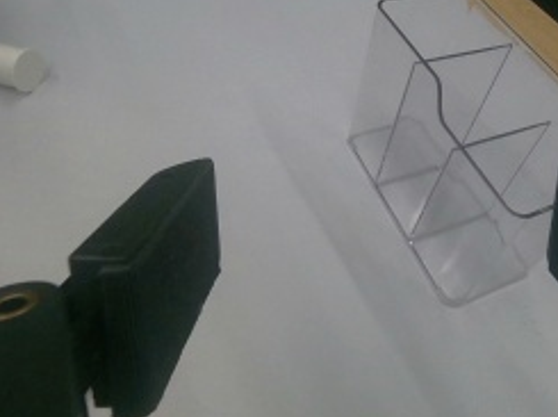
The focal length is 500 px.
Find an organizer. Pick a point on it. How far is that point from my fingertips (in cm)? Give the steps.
Where the fingertips would meet: pixel (371, 185), depth: about 11.2 cm
Organizer: pixel (472, 121), depth: about 26.9 cm
Ahead = object depth - fingertip depth = 26.9 - 11.2 = 15.7 cm
Right of the fingertips: about 6.7 cm
Down from the fingertips: about -2.6 cm
Straight-line distance = sqrt(ahead^2 + right^2 + down^2) = sqrt(15.7^2 + 6.7^2 + (-2.6)^2) = 17.3 cm
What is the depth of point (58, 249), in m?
0.246
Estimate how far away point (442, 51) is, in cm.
27.1
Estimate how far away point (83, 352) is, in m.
0.060
